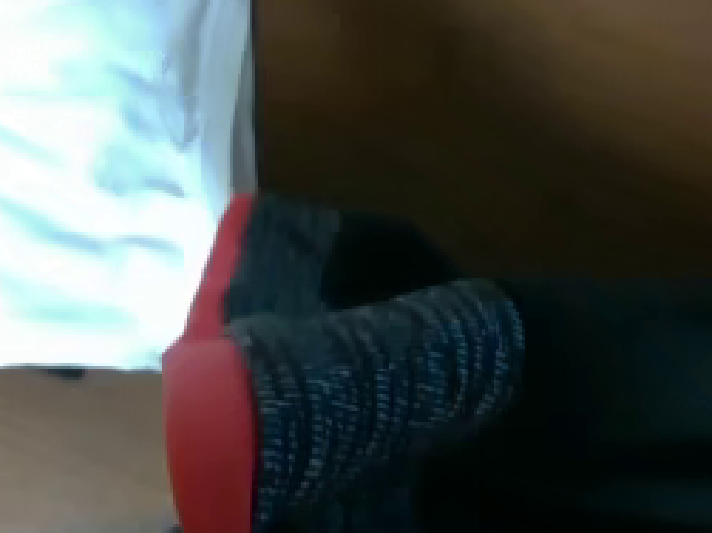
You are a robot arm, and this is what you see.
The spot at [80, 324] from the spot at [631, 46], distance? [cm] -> About 32.6 cm
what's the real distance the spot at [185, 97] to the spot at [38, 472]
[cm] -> About 18.4 cm
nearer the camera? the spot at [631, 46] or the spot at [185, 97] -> The spot at [185, 97]
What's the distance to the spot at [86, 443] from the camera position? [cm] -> About 41.7 cm
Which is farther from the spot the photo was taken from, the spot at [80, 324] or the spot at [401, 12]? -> The spot at [401, 12]
